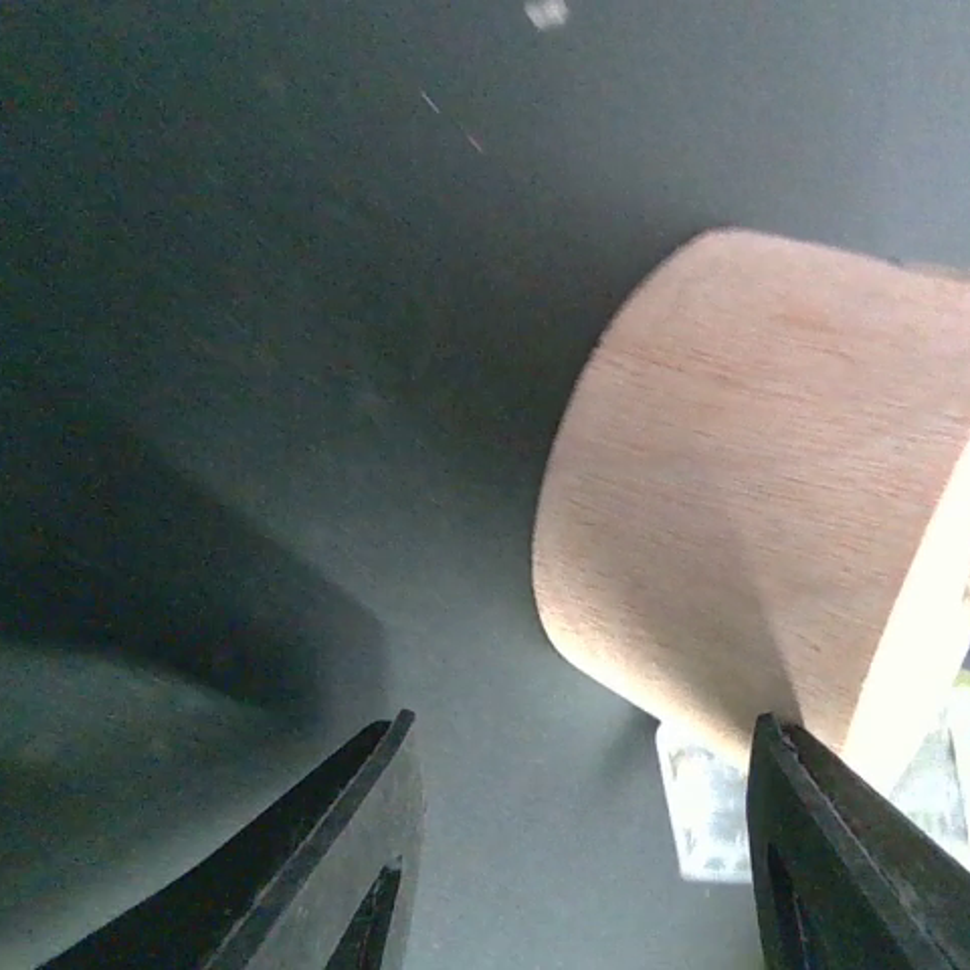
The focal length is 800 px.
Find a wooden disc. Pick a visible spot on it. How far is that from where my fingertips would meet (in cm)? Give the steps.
Where the fingertips would meet: at (587, 765), depth ≈ 9.6 cm
Wooden disc: at (803, 433), depth ≈ 9.4 cm
Forward = object depth − fingertip depth = 9.4 − 9.6 = -0.2 cm
Right of the fingertips ≈ 2.6 cm
Down from the fingertips ≈ -4.0 cm
Straight-line distance = √(forward² + right² + down²) = √((-0.2)² + 2.6² + (-4.0)²) = 4.8 cm
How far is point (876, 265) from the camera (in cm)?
10.9
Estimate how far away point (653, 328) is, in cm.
10.7
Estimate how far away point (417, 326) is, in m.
0.083
